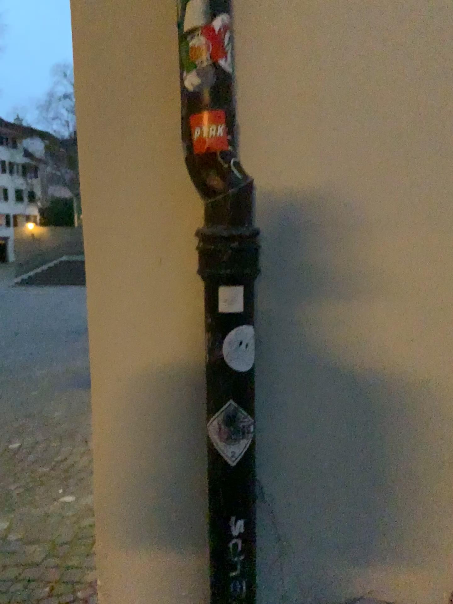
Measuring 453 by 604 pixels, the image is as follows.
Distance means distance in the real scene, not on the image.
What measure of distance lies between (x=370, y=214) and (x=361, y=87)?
0.24 metres

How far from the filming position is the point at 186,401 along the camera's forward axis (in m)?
1.10

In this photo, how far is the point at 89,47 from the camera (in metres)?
1.03

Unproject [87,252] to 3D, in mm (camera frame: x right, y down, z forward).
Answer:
(-300, -93, 1096)

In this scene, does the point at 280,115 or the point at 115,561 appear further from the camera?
the point at 115,561

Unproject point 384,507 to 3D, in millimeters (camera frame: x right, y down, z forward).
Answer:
(344, 459, 1091)

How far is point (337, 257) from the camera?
3.38 ft

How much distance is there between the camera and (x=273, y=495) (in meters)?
1.13

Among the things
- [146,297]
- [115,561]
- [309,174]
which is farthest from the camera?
[115,561]

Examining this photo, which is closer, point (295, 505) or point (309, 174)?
point (309, 174)

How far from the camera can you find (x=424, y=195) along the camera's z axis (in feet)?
3.27

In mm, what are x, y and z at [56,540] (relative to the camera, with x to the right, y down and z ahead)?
(-866, 1256, 2586)

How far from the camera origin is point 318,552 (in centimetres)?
113

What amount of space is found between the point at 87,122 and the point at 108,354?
0.49 m

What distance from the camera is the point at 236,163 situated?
3.20 feet

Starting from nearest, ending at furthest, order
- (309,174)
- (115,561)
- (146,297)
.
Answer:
(309,174) < (146,297) < (115,561)

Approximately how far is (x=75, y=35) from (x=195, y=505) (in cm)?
103

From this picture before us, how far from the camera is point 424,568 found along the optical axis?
3.59ft

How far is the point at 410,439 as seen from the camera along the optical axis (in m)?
1.06

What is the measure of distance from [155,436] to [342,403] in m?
0.41

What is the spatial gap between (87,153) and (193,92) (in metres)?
0.29

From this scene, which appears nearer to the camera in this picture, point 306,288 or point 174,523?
point 306,288

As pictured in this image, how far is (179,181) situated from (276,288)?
0.30 metres
